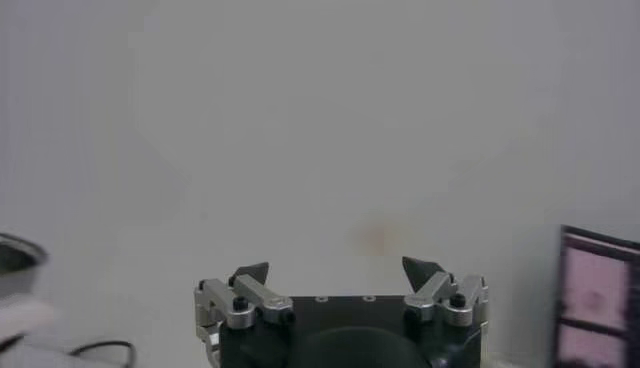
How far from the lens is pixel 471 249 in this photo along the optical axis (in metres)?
0.635

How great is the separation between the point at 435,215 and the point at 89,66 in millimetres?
740

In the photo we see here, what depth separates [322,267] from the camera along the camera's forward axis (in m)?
0.615

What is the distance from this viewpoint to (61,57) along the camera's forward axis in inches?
25.31

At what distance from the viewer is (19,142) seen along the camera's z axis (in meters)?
0.616

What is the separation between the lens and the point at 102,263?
59.9 cm

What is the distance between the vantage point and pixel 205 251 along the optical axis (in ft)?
2.001

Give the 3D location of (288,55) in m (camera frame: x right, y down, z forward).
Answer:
(-0.068, -0.266, 0.651)

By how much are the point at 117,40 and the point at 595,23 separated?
3.248 ft

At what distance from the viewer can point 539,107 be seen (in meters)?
0.669

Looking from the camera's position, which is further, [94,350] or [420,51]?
[420,51]

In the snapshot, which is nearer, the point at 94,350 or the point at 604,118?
the point at 94,350

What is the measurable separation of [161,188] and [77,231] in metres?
0.169

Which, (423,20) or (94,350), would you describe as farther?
(423,20)

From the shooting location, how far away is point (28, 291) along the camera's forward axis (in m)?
0.309

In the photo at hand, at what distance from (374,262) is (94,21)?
0.734 meters

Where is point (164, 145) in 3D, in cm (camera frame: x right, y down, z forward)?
(-30.7, -8.6, 63.6)

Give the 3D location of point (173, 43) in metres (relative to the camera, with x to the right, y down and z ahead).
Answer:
(-0.299, -0.293, 0.654)

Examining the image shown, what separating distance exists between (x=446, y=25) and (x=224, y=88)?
1.535ft

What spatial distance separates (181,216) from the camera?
62.0 cm

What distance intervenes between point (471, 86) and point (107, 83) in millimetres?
725
